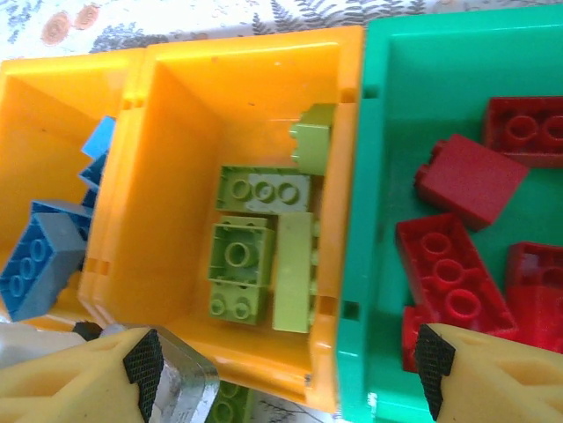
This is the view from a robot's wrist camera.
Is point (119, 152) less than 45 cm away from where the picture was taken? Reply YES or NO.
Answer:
YES
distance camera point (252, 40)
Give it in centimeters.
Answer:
16.9
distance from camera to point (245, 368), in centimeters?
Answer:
17.6
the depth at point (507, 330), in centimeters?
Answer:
13.8
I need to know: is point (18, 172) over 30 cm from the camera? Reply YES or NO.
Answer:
NO
